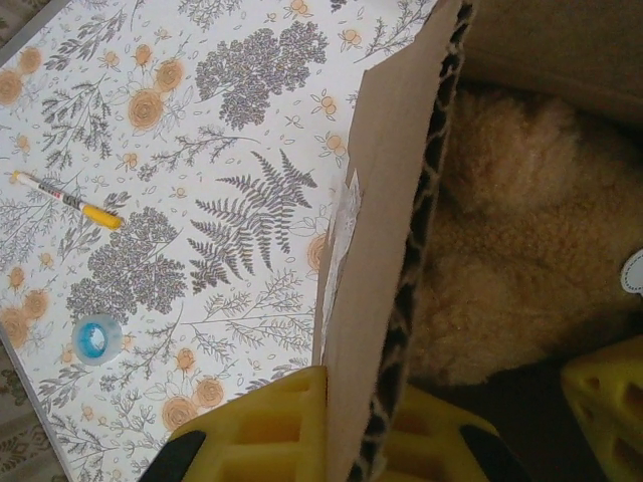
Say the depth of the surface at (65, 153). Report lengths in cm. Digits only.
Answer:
41.3
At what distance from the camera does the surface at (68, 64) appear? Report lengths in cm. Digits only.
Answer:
41.4
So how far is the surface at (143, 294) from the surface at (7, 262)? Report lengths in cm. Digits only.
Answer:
17.8
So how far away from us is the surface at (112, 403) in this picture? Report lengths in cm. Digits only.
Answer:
39.6
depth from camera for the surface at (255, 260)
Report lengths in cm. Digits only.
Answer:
36.2
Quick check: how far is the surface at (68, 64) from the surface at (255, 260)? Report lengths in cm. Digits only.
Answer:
29.9
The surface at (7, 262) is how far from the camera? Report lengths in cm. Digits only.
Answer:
42.9
